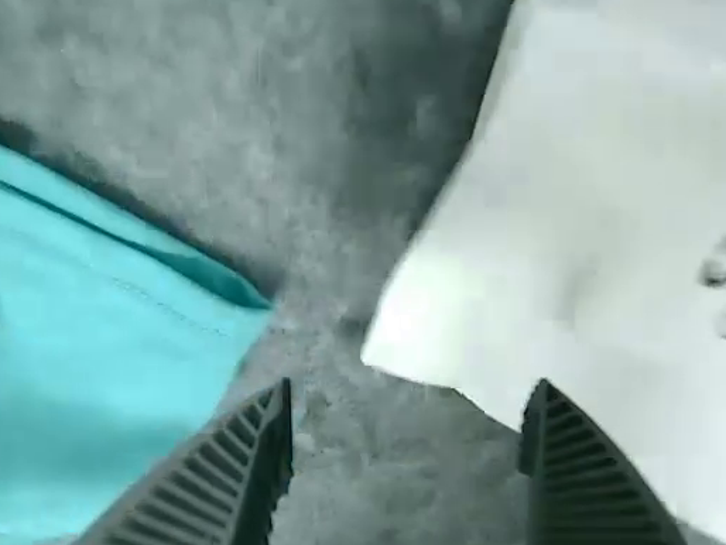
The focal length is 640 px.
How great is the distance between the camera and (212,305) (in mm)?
148

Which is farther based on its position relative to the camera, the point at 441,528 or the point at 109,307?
the point at 441,528

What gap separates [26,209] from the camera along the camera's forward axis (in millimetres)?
139

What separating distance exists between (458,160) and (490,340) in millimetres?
50

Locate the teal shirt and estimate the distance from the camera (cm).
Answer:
(68, 384), 15.9 cm

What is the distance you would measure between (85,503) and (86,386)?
0.03m

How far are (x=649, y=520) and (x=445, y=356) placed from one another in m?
0.08

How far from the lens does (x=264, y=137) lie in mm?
140

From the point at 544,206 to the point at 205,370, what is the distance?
91 mm

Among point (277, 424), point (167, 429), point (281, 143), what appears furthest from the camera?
point (167, 429)

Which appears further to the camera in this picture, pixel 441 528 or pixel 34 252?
pixel 441 528

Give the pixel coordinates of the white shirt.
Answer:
(632, 240)

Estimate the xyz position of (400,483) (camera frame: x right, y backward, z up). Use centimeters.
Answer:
(1.2, -19.4, -6.5)

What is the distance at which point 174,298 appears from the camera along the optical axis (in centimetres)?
14.8

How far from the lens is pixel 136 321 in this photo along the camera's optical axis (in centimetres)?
15.2

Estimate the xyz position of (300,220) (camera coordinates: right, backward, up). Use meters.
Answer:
(-0.015, -0.150, 0.012)

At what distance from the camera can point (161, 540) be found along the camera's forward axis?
84 millimetres

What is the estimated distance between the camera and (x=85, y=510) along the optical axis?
16.7 centimetres

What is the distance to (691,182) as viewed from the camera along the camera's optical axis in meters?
0.15
